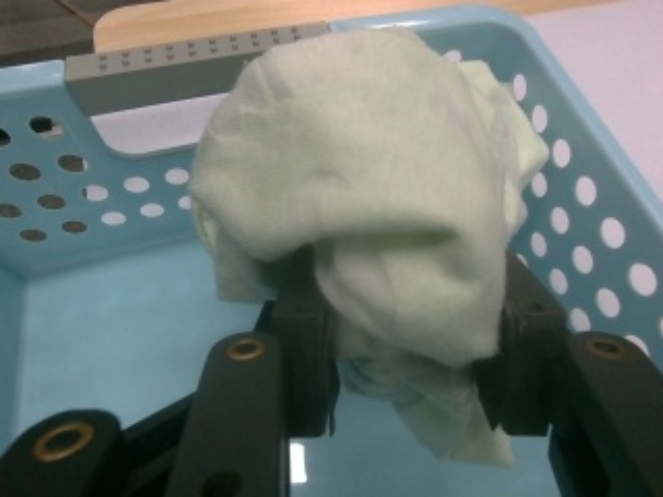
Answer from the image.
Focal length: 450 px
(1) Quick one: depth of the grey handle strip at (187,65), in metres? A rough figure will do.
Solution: 0.14 metres.
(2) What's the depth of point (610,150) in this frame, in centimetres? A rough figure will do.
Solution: 12 centimetres.
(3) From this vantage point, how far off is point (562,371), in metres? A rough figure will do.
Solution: 0.07 metres.
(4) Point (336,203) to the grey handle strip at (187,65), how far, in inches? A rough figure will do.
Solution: 4 inches.
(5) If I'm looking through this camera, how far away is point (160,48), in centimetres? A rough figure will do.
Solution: 14 centimetres.
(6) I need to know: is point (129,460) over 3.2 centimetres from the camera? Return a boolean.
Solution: True
